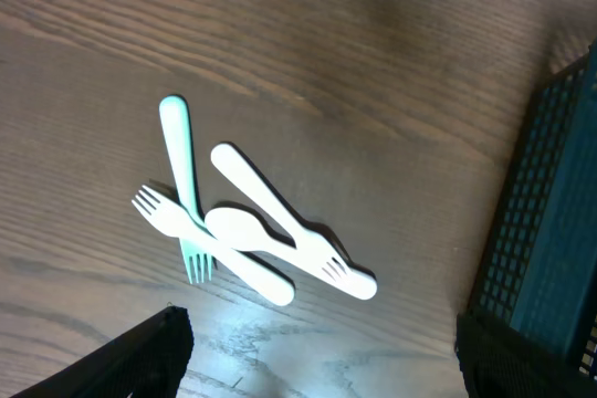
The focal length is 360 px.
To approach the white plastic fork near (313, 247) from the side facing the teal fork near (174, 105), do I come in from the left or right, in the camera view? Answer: left
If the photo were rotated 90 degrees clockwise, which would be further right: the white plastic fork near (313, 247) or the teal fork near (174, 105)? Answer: the teal fork
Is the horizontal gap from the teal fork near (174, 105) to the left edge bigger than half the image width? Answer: no
